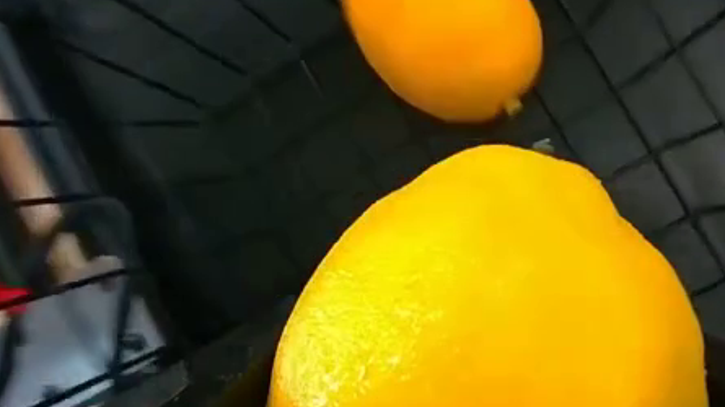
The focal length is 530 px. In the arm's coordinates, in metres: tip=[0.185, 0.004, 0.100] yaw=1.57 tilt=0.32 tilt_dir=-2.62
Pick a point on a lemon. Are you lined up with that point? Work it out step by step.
Lemon: at (494, 355)
Going straight down, the gripper lands at: (457, 321)
Offset right in the picture ≈ 0.008 m
Offset up in the picture ≈ 0.008 m, after correcting for the viewing angle (in raw pixels, the point is below the landing spot)
Picture right, in the arm's axes = (cos(yaw), sin(yaw)) = (cos(1.57), sin(1.57)) = (0.001, 1.000)
Picture up, in the arm's axes = (-sin(yaw), cos(yaw)) = (-1.000, 0.001)
Move = offset right × picture right + offset up × picture up = 0.008 × (0.001, 1.000) + 0.008 × (-1.000, 0.001) = (-0.008, 0.008) m
Target = tip + move = (0.185, 0.004) + (-0.008, 0.008) = (0.177, 0.012) m
Distance to move = √((-0.008)² + 0.008²) = 0.011 m
Lined up (within 0.02 m)? 0.011 < 0.02, so yes
